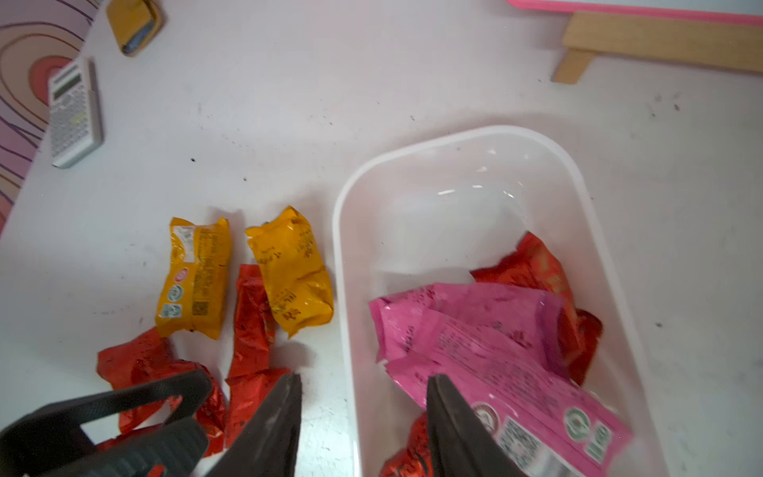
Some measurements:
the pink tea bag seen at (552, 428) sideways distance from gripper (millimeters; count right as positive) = 95
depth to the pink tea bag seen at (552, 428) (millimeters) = 140
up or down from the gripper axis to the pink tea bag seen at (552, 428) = down
